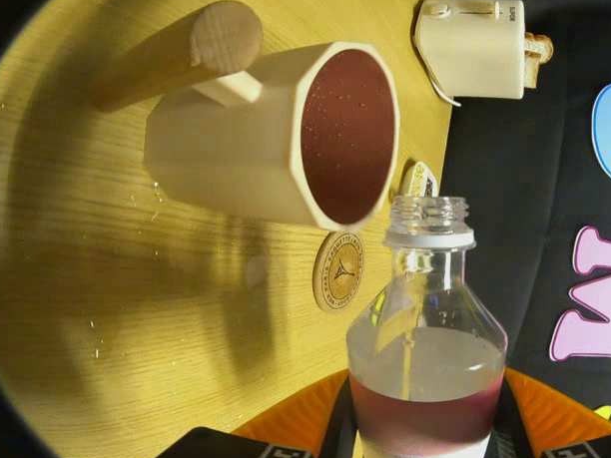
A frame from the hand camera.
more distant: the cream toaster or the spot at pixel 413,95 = The spot at pixel 413,95.
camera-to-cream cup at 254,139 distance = 0.09 metres.
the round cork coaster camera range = 0.29 metres.
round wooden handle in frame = True.
